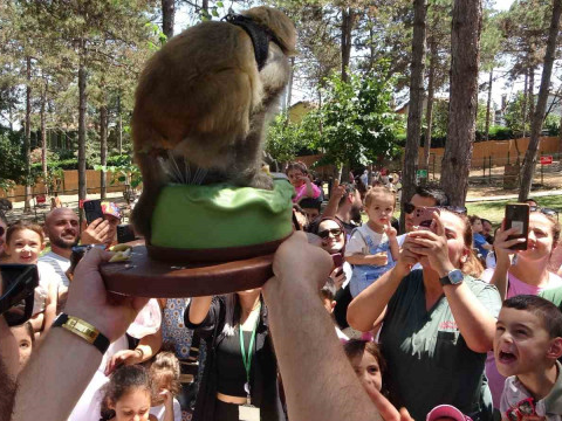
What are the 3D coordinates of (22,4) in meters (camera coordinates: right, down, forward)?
(-5.02, -4.02, 10.41)

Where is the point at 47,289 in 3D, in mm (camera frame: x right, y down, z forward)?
(-1656, 560, 3801)

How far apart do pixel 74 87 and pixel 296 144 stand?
553 inches

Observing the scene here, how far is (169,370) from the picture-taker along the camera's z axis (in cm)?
351

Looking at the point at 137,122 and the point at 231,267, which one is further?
the point at 137,122

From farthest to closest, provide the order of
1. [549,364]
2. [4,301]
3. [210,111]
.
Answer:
[549,364] → [210,111] → [4,301]

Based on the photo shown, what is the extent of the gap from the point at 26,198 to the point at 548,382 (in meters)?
24.6

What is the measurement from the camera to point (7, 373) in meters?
0.97

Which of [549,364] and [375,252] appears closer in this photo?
[549,364]

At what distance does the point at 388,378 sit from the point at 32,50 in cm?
1491

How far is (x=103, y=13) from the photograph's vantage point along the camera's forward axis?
37.2 ft

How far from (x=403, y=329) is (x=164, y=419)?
1630mm

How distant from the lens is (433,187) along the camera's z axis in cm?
626

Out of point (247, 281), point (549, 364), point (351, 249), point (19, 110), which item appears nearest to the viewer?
point (247, 281)

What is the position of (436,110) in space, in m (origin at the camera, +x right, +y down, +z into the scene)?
(11.71, -7.57, 41.44)

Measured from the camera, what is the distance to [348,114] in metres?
12.7

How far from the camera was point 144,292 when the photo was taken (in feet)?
5.20

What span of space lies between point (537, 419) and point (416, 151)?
875cm

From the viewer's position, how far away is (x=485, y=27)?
25693 millimetres

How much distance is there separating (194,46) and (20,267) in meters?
1.09

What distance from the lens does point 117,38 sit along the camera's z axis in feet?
45.3

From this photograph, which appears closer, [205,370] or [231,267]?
[231,267]

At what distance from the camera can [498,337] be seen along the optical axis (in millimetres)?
2694
